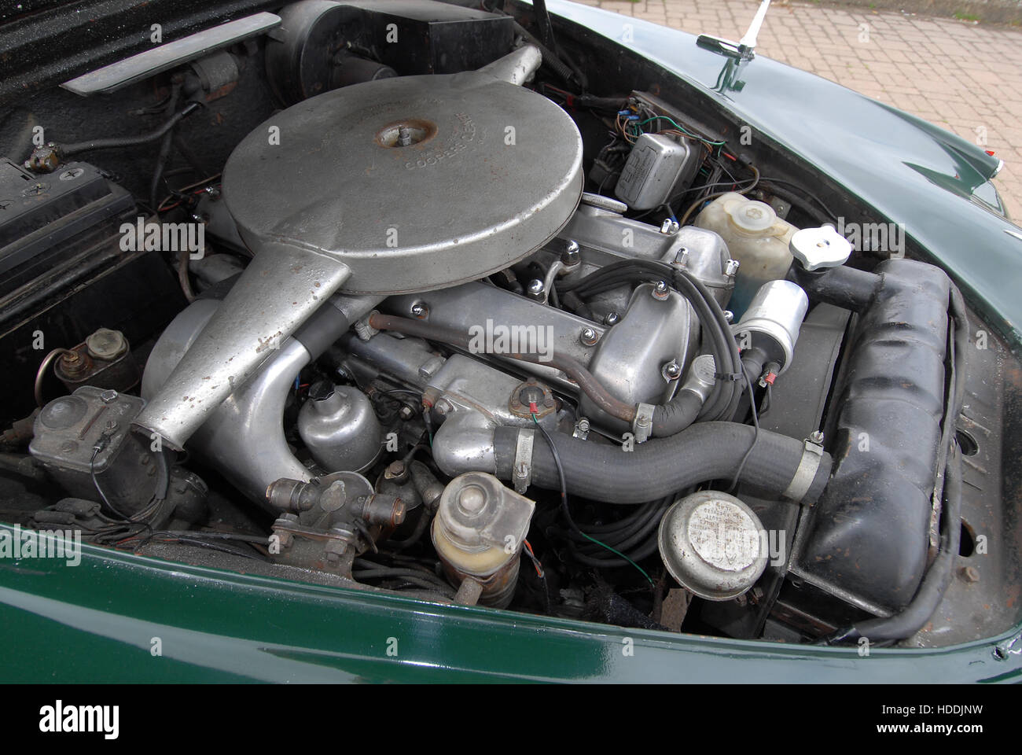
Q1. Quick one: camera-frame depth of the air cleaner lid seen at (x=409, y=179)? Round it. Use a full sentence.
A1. The air cleaner lid seen at (x=409, y=179) lies at roughly 79 cm from the camera.

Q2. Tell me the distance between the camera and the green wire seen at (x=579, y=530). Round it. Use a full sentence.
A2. Judging by eye, the green wire seen at (x=579, y=530) is 79 cm from the camera.

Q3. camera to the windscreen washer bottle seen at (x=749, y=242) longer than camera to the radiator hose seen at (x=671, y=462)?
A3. Yep.

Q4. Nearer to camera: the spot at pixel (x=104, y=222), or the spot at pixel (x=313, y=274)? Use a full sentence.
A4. When the spot at pixel (x=104, y=222) and the spot at pixel (x=313, y=274) are compared by distance to the camera, the closer is the spot at pixel (x=313, y=274).

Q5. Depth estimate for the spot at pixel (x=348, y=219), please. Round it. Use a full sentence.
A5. In this image, the depth of the spot at pixel (x=348, y=219) is roughly 75 cm.

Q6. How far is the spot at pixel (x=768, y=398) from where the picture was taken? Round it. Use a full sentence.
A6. The camera's distance to the spot at pixel (x=768, y=398) comes out to 87 cm.

